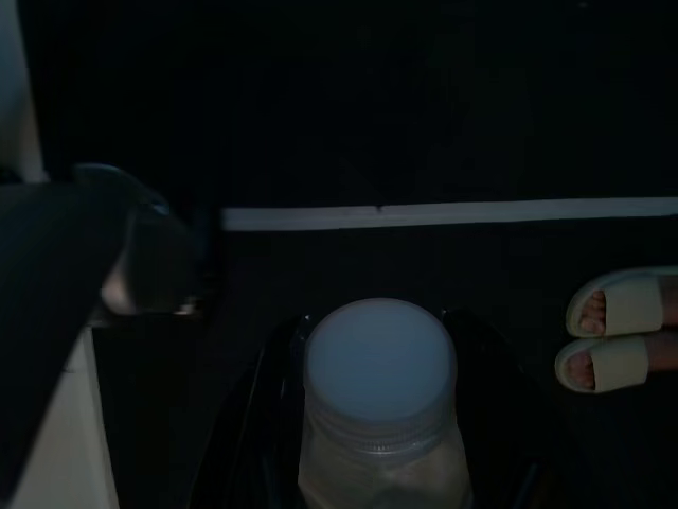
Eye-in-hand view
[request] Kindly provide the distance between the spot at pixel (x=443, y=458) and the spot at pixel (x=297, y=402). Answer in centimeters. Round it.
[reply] around 3 cm
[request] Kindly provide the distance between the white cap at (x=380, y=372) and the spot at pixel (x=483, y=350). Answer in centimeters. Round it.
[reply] around 2 cm
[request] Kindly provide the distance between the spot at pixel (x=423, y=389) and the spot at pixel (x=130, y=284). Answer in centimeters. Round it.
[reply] around 20 cm
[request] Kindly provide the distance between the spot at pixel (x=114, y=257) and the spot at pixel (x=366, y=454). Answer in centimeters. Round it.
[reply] around 16 cm
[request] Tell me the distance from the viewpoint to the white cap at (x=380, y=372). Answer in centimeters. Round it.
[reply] around 8 cm
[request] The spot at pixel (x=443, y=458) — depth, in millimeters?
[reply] around 81 mm
